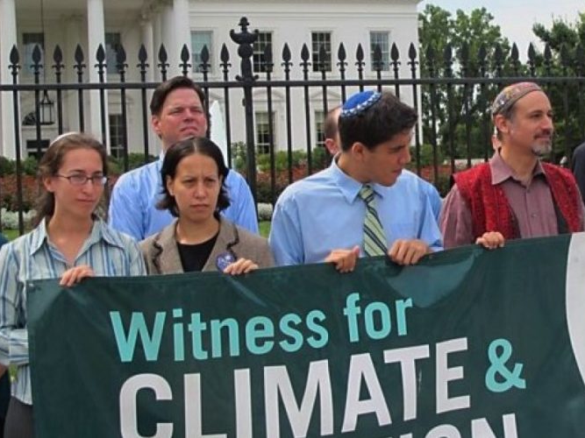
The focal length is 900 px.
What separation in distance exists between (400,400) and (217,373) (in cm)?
70

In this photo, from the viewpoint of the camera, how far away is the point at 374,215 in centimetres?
362

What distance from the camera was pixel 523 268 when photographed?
373cm

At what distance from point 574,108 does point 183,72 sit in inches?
459

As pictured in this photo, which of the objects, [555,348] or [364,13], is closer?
[555,348]

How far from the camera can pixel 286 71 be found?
778cm

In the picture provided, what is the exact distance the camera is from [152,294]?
10.8 ft

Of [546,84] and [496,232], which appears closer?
[496,232]

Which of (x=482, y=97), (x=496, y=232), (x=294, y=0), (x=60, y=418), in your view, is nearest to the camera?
(x=60, y=418)

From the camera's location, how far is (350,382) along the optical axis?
11.1 feet

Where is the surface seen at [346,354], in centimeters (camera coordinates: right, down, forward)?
(20, 51, 341)

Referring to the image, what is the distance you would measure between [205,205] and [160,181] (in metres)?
0.62

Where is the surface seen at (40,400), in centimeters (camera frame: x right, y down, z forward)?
(-89, 64, 318)

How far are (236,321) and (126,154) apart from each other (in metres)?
4.82

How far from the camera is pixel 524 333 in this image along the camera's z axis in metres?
3.68

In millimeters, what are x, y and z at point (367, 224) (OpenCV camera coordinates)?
(302, 23, 3609)

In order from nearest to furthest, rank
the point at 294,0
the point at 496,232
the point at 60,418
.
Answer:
1. the point at 60,418
2. the point at 496,232
3. the point at 294,0

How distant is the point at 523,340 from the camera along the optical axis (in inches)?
144

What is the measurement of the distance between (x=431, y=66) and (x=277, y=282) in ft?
16.6

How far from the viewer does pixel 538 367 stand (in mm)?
3678

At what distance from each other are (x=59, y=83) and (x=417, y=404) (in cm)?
478

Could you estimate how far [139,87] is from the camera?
23.6 ft

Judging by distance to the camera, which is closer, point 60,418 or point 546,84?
point 60,418
